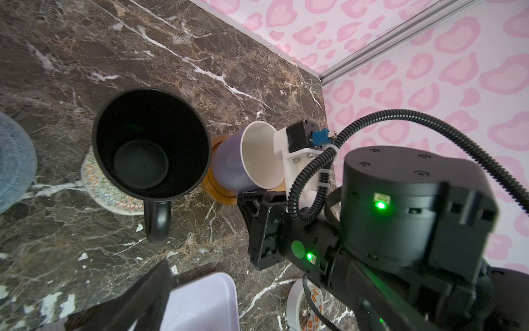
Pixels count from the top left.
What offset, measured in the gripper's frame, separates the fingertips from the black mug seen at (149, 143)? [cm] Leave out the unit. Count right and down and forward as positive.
[-13.4, -0.6, 16.1]
